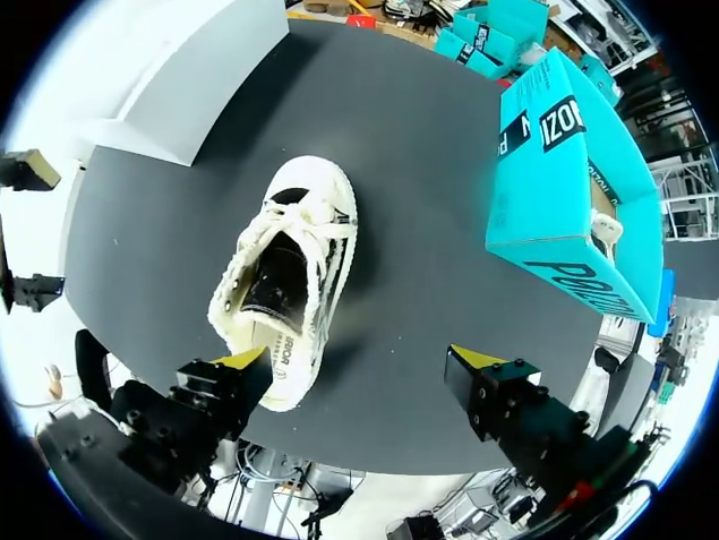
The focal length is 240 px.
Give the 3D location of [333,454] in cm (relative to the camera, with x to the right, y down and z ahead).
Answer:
(-3.8, 26.4, 26.4)

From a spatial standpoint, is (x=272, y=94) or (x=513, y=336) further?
(x=513, y=336)

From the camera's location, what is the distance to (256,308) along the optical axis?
156 mm

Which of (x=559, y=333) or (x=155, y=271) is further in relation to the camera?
(x=559, y=333)

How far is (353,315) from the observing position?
0.260 meters

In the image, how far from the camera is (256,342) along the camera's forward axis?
19.0cm

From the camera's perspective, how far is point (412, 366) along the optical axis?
0.267 m

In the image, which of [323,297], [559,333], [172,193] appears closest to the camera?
[323,297]

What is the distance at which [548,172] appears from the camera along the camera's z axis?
16.3cm

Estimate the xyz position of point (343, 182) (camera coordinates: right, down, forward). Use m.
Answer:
(-0.015, -0.079, 0.207)

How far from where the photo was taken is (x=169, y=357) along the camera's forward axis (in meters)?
0.241

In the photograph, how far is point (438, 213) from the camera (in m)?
0.265

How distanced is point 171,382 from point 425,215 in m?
0.424

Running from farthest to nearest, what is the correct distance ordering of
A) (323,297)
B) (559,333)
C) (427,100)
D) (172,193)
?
(559,333) > (427,100) > (172,193) > (323,297)

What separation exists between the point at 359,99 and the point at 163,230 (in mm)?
313

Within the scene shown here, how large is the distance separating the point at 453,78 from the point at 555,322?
0.425 m

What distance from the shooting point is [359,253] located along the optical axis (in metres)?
0.258

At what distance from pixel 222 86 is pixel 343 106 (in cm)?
17.2

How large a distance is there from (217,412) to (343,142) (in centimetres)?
28.1

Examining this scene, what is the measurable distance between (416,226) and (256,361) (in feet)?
0.730

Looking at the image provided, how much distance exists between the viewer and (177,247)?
9.42 inches

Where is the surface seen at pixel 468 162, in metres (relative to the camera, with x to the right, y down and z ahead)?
(0.142, -0.140, 0.266)

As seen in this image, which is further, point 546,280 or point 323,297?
point 546,280
